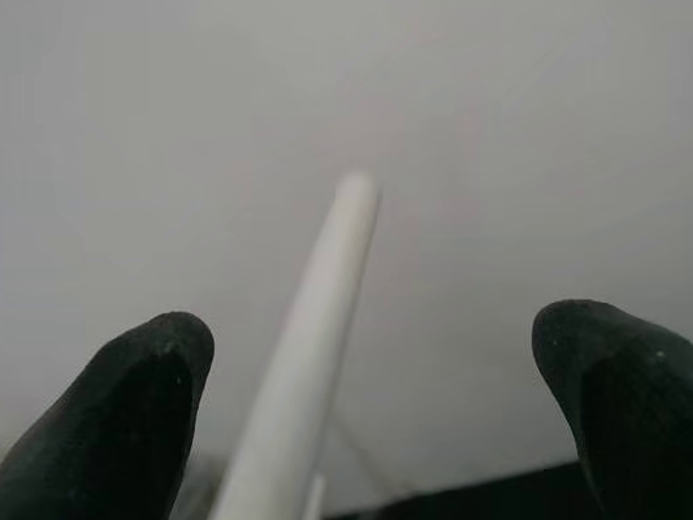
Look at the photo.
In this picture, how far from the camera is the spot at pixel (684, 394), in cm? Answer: Close to 6.6 cm.
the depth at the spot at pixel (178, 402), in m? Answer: I'd say 0.080 m.
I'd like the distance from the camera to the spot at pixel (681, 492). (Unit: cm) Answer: Approximately 6.4 cm.
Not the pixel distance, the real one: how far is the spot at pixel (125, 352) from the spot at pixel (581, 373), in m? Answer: It's about 0.071 m.
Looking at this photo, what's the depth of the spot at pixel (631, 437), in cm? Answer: The camera is 7.2 cm from the spot at pixel (631, 437).
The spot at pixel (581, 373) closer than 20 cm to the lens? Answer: Yep.
